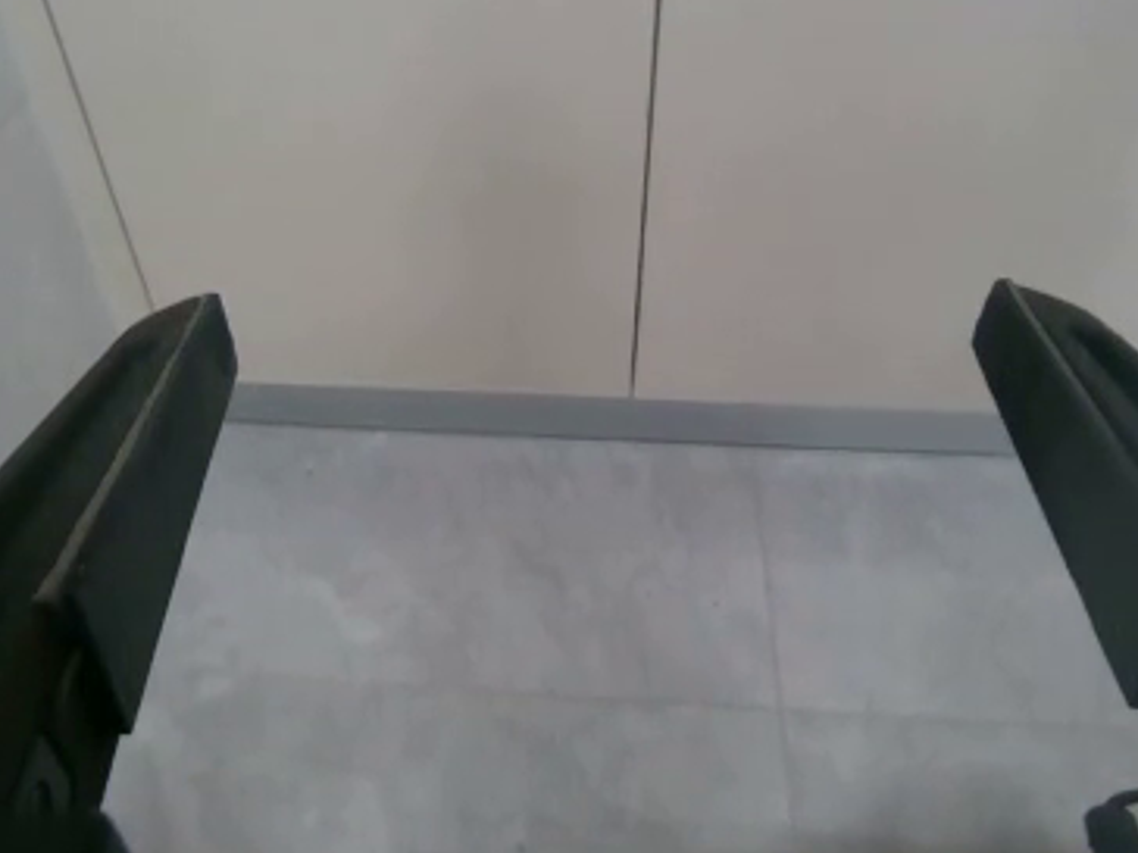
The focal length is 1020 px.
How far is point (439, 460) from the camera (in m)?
0.979
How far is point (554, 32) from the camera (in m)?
0.651
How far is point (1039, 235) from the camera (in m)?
0.741
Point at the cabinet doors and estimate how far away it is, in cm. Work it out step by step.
Pixel: (476, 76)
Endpoints: (89, 93), (645, 93)
Span in pixels = 645 − 89 = 556 px
True span ≈ 38.1 cm
Distance = focal length × true span ÷ span in pixels = 1020 × 38.1 ÷ 556 = 69.9 cm
